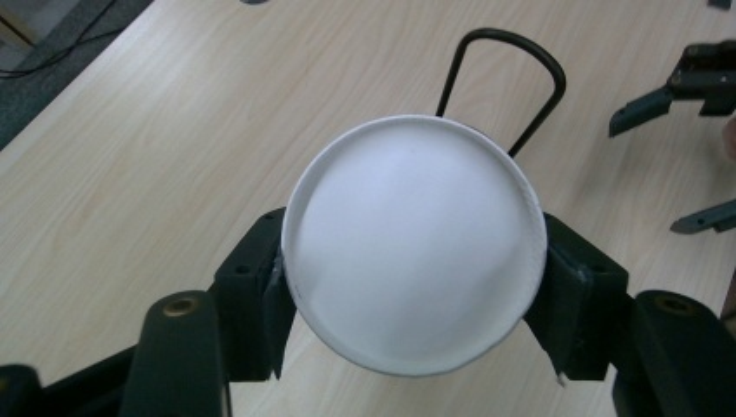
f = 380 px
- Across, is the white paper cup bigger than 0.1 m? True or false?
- False
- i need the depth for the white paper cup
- 0.083 m
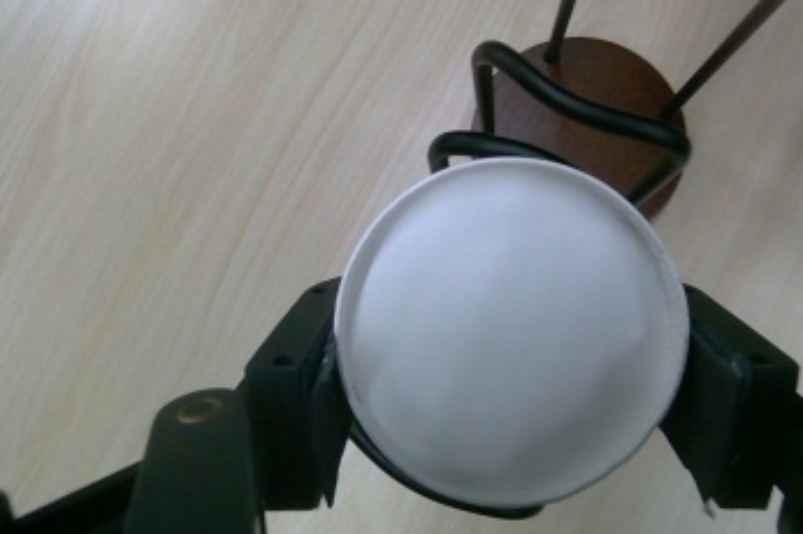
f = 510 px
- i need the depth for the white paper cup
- 0.082 m
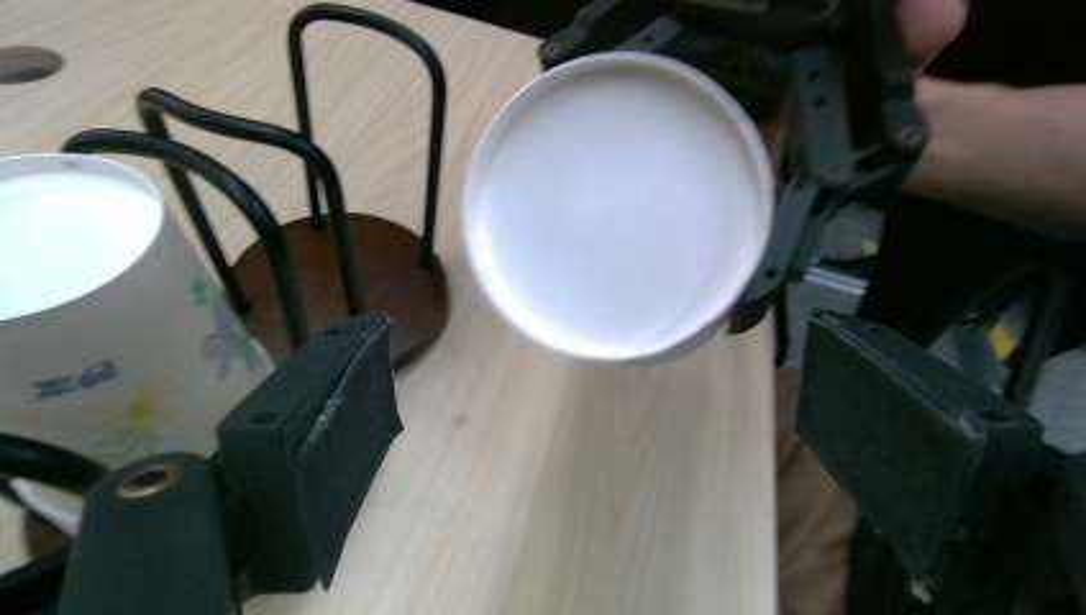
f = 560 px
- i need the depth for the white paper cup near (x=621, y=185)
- 0.099 m
